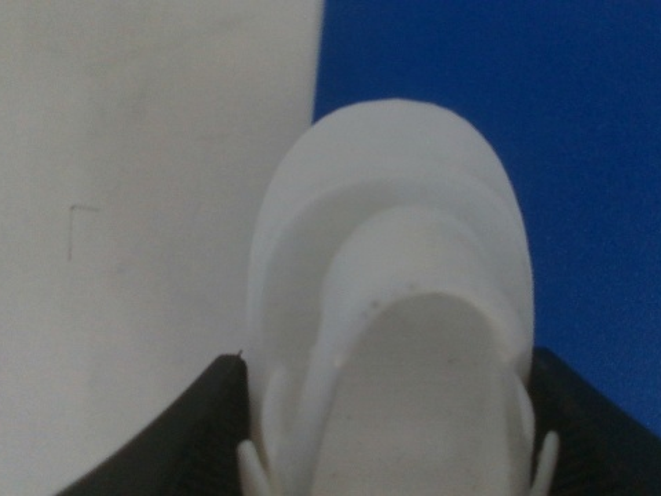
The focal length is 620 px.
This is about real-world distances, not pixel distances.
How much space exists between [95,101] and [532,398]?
0.128 meters

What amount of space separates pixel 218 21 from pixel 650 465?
0.435ft

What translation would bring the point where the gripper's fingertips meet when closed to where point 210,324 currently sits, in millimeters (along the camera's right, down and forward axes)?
(-44, -8, 56)

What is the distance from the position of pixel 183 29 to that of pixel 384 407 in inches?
4.26

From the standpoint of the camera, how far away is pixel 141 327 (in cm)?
17.8

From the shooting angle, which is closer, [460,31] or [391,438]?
[391,438]

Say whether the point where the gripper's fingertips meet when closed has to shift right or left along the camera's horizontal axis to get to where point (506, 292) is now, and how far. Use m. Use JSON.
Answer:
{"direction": "right", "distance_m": 0.033}

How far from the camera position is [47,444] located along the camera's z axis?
19.1 cm

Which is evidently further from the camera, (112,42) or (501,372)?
(112,42)

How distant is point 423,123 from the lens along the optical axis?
15.2 centimetres

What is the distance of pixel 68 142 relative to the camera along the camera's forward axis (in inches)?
6.62

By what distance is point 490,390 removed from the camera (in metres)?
0.099

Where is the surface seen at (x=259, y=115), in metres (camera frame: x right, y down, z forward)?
(-0.018, -0.034, 0.159)

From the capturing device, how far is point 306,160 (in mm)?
155

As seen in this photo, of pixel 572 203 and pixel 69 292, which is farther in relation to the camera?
pixel 69 292

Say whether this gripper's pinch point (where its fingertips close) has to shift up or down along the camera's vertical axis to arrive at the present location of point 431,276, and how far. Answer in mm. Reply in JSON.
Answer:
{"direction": "up", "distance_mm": 24}

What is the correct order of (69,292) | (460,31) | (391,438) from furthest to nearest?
1. (69,292)
2. (460,31)
3. (391,438)

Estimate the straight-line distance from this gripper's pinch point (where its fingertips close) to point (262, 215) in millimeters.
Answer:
66

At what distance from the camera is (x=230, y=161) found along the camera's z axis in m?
0.163

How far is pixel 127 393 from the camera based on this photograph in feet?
0.601

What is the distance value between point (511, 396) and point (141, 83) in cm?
11.8

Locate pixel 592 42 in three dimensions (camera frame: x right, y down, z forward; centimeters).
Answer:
(6.1, -4.8, 14.2)

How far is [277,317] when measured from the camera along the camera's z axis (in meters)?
0.111

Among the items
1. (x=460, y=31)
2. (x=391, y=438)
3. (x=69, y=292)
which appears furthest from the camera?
(x=69, y=292)

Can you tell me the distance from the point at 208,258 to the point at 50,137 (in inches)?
2.02

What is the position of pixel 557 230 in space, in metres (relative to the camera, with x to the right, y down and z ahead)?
(0.057, -0.004, 0.153)

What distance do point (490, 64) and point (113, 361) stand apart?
130mm
